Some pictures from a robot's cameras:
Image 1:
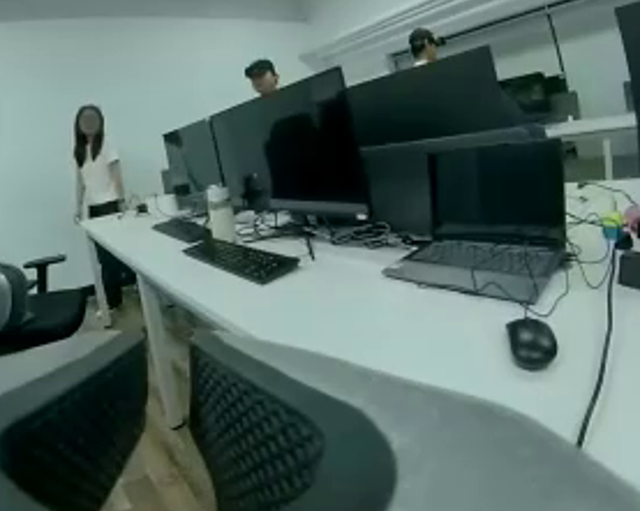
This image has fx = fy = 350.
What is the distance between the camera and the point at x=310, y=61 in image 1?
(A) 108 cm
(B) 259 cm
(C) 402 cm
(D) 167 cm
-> C
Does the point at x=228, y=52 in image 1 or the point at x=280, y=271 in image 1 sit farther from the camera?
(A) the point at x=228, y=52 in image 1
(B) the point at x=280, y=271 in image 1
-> A
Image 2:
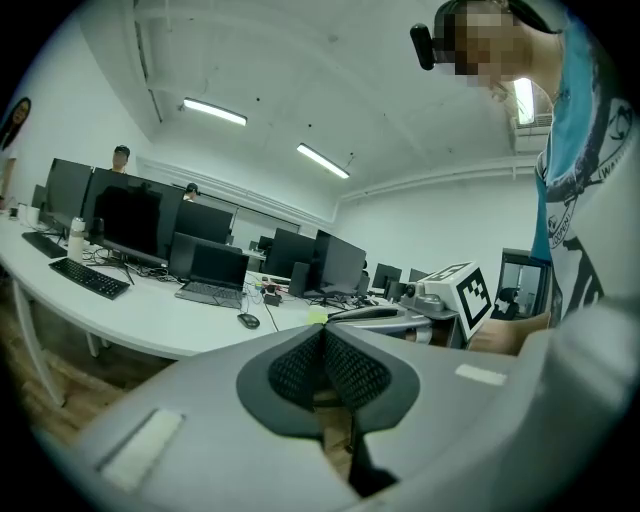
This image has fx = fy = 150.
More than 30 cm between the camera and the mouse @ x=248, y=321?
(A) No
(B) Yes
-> B
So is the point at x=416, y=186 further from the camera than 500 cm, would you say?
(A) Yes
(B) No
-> B
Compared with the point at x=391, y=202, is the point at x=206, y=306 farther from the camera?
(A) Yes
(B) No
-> B
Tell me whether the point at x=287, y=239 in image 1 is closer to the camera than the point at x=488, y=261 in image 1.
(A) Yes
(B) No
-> B
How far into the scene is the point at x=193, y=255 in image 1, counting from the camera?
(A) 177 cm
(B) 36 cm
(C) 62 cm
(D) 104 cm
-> D
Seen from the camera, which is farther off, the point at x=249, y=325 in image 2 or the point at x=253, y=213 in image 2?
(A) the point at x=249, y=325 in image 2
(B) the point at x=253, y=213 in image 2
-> B
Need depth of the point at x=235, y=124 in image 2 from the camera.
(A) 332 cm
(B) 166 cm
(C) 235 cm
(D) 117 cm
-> C
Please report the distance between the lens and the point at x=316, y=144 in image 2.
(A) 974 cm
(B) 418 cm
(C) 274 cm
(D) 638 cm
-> C
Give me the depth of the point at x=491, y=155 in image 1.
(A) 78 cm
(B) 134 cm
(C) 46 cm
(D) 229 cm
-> A
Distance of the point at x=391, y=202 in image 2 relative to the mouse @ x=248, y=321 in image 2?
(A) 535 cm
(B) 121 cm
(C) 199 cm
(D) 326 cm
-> D
